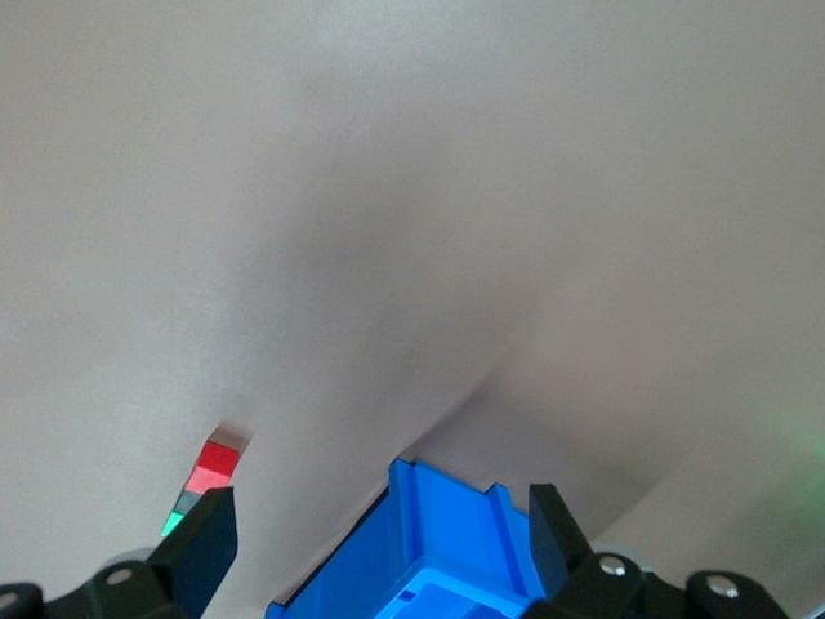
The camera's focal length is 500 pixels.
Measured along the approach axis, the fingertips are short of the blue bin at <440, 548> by 250 millimeters.
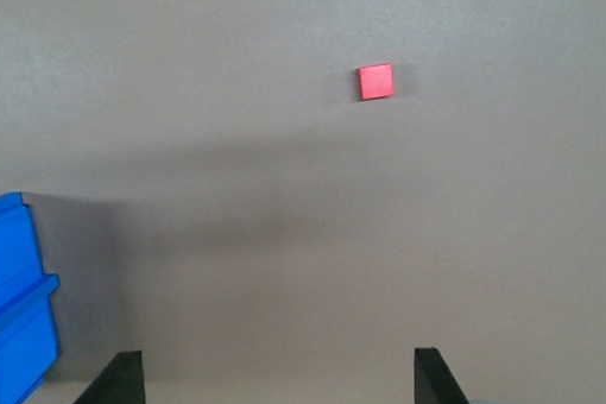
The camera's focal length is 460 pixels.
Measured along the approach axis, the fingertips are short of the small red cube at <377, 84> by 358 millimeters.
